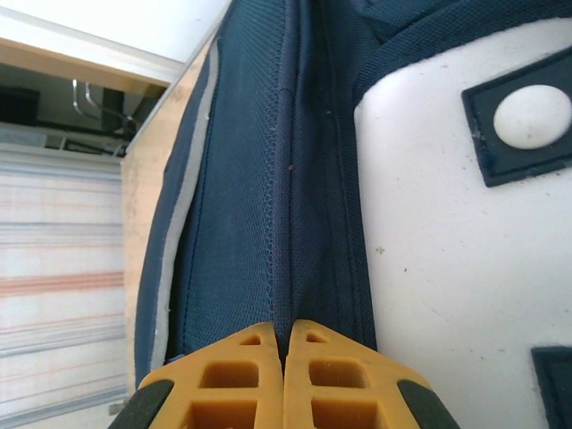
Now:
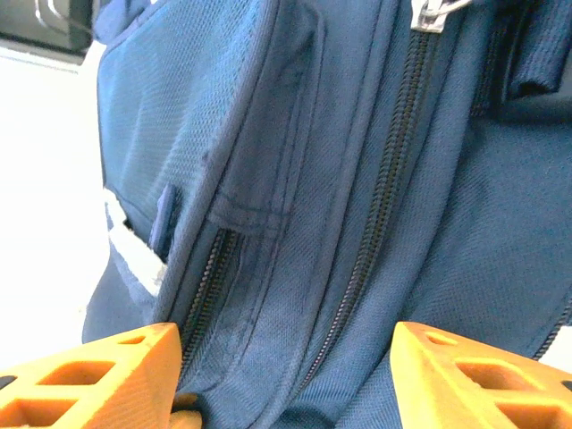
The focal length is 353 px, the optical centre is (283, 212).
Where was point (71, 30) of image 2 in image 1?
[103, 116]
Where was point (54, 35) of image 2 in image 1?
[89, 120]
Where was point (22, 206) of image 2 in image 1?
[63, 299]
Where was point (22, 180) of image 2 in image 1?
[64, 273]
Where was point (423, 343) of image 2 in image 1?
on the gripper
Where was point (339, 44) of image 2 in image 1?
moved
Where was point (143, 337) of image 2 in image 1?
on the gripper
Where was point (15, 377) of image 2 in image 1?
on the gripper
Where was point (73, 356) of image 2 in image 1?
on the gripper
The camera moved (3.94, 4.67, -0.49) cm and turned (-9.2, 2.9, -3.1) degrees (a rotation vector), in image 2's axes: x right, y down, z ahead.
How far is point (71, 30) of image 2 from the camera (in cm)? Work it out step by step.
Same point in image 1: (103, 116)
Lens distortion: small
Corrected for the turn = (103, 116) rotated by (9.2, -2.9, 3.1) degrees = (75, 37)
Parallax in y = 37 - 30 = 7 px, too small to triangulate
Depth ≈ 240.2 cm
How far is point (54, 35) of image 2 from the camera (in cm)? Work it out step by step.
Same point in image 1: (89, 120)
Lens distortion: small
Corrected for the turn = (89, 120) rotated by (9.2, -2.9, 3.1) degrees = (60, 40)
Parallax in x = 60 - 54 = 6 px, too small to triangulate
Depth ≈ 254.4 cm
